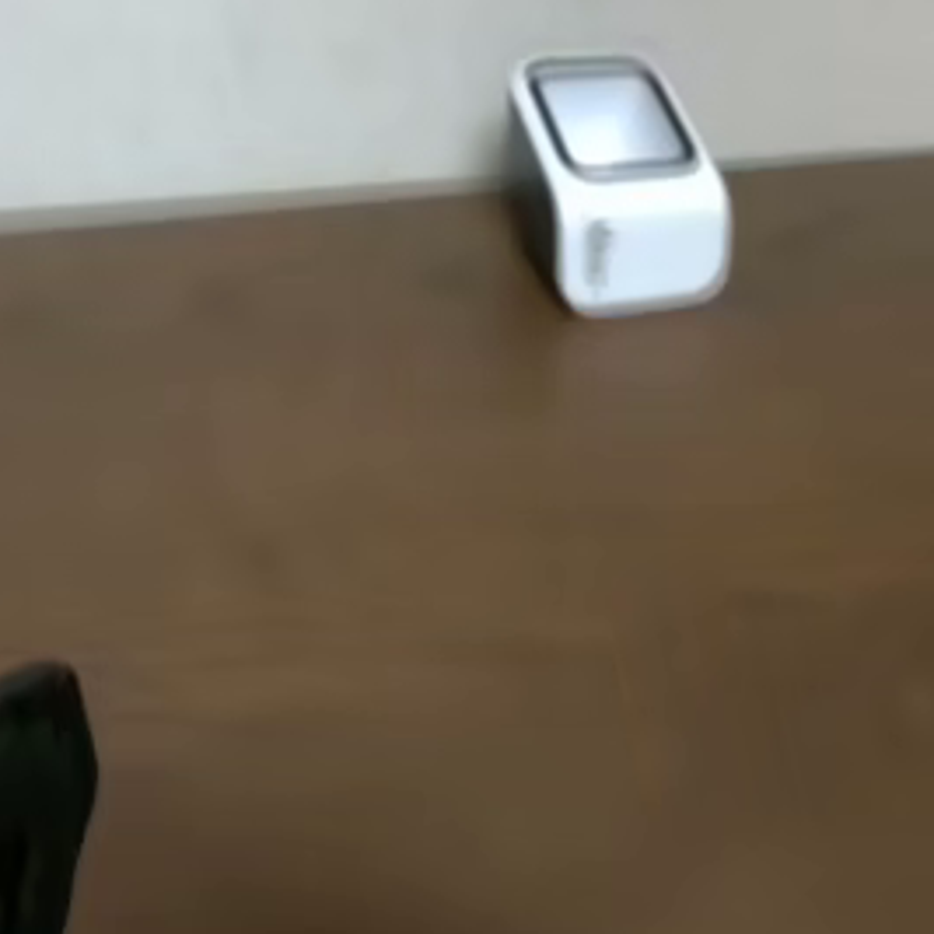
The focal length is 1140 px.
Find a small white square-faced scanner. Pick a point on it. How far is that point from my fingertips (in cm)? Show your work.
Where the fingertips would meet: at (609, 729), depth ≈ 9.5 cm
Small white square-faced scanner: at (617, 180), depth ≈ 53.7 cm
Forward = object depth − fingertip depth = 53.7 − 9.5 = 44.2 cm
Right of the fingertips ≈ -0.1 cm
Down from the fingertips ≈ -10.3 cm
Straight-line distance = √(forward² + right² + down²) = √(44.2² + (-0.1)² + (-10.3)²) = 45.4 cm
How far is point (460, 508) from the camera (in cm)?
42.9
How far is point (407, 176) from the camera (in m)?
0.657
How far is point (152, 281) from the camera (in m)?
0.539
